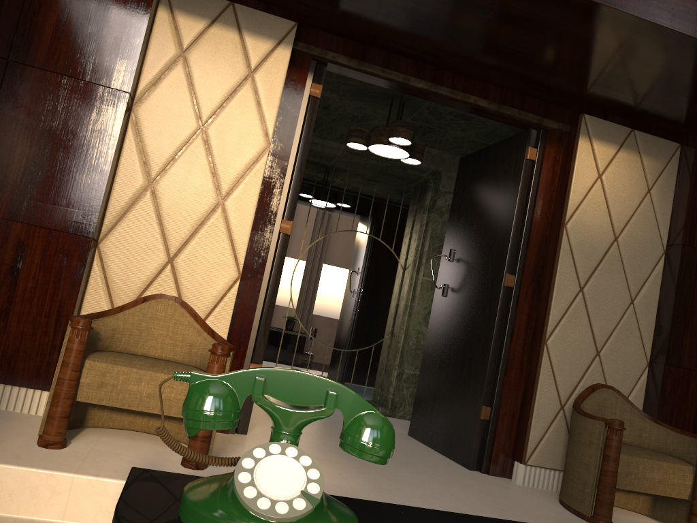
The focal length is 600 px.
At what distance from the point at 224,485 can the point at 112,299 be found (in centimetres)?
217

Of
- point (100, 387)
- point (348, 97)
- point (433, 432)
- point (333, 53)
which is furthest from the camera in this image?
point (348, 97)

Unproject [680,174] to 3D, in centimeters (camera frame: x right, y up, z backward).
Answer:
(174, 45, -316)

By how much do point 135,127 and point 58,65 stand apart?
362mm

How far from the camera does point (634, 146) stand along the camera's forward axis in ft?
10.2

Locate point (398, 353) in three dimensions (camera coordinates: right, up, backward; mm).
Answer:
(377, -694, -4545)

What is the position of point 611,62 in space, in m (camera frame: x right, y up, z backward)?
(1.15, 0.87, -2.64)

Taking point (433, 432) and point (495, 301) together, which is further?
point (433, 432)

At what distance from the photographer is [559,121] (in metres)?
3.17

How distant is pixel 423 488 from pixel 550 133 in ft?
6.24

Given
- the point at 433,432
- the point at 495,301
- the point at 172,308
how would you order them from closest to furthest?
the point at 172,308 → the point at 495,301 → the point at 433,432

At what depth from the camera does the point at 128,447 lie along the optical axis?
6.97ft

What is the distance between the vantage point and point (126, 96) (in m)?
2.44

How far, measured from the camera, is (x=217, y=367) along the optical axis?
2.06m

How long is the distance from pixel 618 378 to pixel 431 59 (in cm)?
183

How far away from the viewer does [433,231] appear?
4.54 metres

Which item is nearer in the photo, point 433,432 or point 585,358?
point 585,358

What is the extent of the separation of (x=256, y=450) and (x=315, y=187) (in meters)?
4.25

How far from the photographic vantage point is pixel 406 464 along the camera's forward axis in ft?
9.27

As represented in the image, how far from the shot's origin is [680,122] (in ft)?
10.1

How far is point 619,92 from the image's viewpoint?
114 inches

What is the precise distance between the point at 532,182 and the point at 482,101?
0.50m

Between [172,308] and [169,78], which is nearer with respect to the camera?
[172,308]
